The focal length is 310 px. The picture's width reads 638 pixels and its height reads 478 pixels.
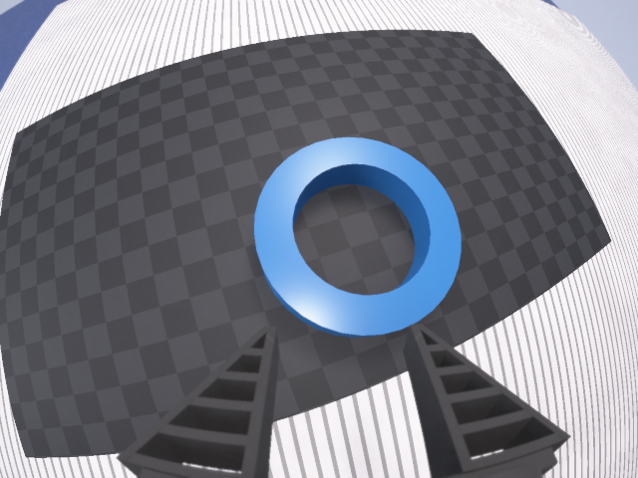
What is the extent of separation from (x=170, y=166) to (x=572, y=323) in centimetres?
31.9

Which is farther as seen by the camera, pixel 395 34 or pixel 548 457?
pixel 395 34

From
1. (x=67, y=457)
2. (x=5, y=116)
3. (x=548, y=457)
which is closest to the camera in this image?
(x=548, y=457)

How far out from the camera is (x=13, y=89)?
21.5 centimetres

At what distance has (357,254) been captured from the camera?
183 millimetres

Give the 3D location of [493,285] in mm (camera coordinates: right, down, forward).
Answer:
(117, 31, 184)

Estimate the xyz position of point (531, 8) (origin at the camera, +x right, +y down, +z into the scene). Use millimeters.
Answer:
(419, -455, 392)

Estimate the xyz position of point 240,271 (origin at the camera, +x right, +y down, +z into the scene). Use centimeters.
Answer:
(-4.4, 1.8, 17.3)

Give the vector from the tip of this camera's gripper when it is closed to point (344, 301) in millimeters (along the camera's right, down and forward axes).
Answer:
(3, -7, 40)

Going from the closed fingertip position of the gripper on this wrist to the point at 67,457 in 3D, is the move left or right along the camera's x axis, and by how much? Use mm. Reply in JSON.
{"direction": "left", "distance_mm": 170}

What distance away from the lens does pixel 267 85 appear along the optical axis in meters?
0.23

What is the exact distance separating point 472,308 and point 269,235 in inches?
5.17

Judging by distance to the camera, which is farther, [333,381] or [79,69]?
[79,69]

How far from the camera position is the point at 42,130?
0.643 feet

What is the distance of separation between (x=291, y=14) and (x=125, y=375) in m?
0.35

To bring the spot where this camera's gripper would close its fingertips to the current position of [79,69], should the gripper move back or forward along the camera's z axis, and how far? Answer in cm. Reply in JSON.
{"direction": "forward", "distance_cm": 11.7}

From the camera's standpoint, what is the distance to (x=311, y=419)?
0.15 m

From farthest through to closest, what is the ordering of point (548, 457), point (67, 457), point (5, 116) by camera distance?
1. point (5, 116)
2. point (67, 457)
3. point (548, 457)

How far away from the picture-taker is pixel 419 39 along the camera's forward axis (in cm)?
27.2

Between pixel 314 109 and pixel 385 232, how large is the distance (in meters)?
0.11

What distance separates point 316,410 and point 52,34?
1.778 feet

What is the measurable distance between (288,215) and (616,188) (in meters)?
0.37

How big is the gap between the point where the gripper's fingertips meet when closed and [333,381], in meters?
0.06

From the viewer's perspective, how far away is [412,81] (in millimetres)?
243

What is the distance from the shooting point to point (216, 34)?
24.8cm

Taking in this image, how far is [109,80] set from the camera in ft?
0.72
